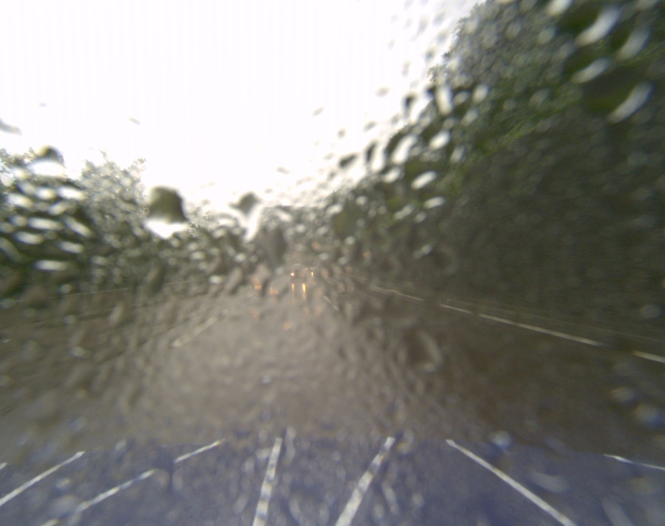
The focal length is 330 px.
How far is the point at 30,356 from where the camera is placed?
19.2 feet

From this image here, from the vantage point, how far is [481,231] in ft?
48.7

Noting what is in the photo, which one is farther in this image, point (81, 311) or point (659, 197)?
point (81, 311)

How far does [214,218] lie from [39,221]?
56265mm

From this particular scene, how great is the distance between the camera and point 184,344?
22.6 ft

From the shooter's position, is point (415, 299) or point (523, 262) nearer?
point (523, 262)

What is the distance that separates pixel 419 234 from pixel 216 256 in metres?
23.7

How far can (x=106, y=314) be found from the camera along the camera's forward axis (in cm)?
1102

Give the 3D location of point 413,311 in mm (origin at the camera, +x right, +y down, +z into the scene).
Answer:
(2597, 1657, 11798)

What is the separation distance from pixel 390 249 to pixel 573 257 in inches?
756

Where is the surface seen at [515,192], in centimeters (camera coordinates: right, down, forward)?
(637, -251, 1326)

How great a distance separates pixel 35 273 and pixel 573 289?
21787 mm

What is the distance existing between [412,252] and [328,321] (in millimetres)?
14258

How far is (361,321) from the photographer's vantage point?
31.6 ft

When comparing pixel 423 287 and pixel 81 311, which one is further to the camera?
pixel 423 287

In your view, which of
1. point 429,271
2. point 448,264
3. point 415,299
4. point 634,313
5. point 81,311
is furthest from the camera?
point 429,271

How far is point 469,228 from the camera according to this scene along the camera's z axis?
1602 cm

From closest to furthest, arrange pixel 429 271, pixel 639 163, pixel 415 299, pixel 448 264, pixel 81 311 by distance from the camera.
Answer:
pixel 639 163, pixel 81 311, pixel 415 299, pixel 448 264, pixel 429 271

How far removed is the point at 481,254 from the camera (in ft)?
46.8

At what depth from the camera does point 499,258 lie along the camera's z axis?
43.0ft

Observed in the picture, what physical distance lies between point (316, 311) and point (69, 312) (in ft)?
28.1

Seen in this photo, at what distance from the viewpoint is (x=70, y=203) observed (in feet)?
47.7

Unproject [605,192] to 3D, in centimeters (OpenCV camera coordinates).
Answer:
(668, -173, 963)
